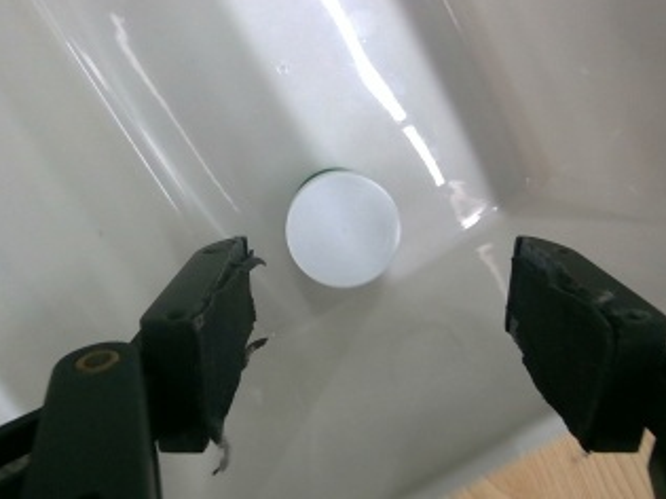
- Is the bottle @ x=341, y=229 under 2.2 cm across?
= nope
- Which horizontal direction in the frame leads the bin @ x=56, y=151 to the bottle @ x=341, y=229?
= right
- If the robot picked up the bottle @ x=341, y=229 and carried it over to the bin @ x=56, y=151, would it move up or down in the image?
= up
